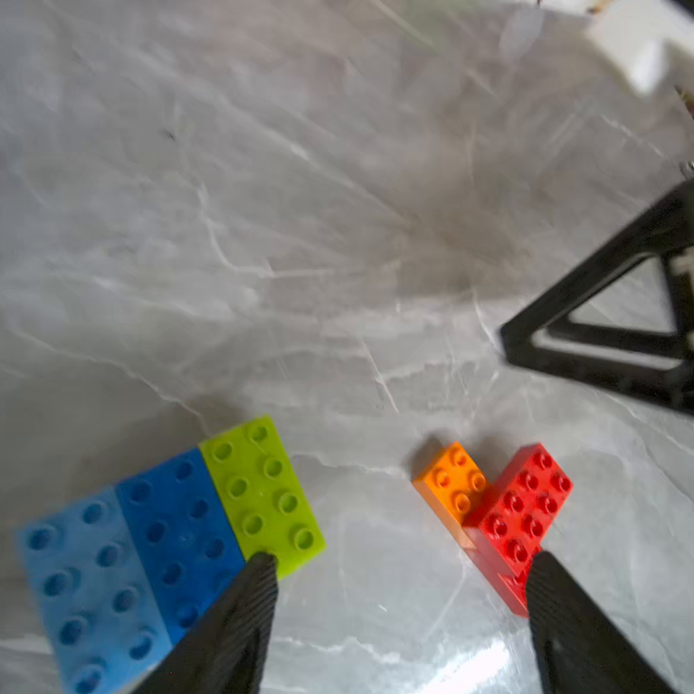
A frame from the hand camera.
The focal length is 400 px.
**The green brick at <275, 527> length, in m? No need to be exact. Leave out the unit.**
0.06

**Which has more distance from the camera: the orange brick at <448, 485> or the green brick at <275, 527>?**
orange brick

